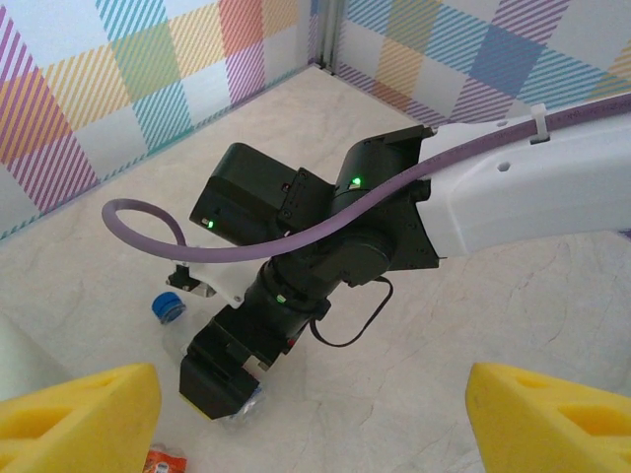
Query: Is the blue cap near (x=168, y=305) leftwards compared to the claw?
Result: Yes.
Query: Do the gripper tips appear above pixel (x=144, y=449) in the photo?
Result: Yes.
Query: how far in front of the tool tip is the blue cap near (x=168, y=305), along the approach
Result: Approx. 29.0 centimetres.
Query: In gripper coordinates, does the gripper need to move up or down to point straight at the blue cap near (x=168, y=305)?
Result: Down.
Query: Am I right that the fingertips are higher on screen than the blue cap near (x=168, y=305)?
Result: No.
